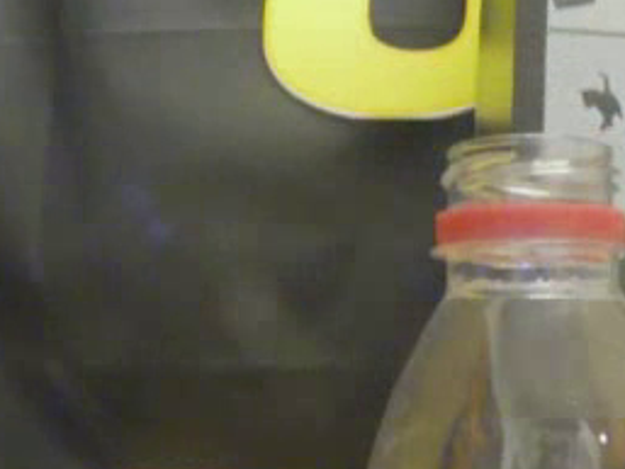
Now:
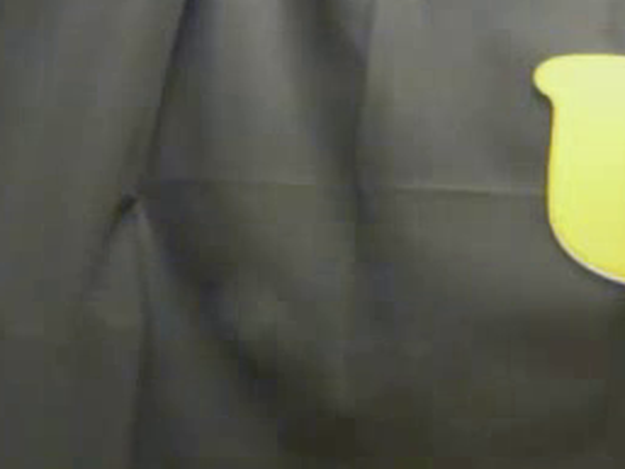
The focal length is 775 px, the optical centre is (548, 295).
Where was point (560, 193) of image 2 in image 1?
[278, 25]
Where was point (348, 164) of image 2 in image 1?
[54, 18]
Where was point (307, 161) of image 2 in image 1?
[11, 18]
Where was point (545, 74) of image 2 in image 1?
out of view
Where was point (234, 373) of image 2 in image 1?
out of view
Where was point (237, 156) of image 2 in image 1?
out of view
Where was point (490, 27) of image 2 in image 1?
out of view
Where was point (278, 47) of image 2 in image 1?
out of view
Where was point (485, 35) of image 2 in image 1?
out of view
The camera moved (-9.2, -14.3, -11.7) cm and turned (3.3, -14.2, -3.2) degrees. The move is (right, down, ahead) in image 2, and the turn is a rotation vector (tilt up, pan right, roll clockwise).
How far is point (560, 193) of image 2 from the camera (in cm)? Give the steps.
Match in image 1: (278, 25)
Lens distortion: too large to triangulate
Depth by eye: about 89.2 cm
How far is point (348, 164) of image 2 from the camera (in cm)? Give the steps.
Match in image 1: (54, 18)
Lens distortion: too large to triangulate
Depth by eye: about 92.3 cm
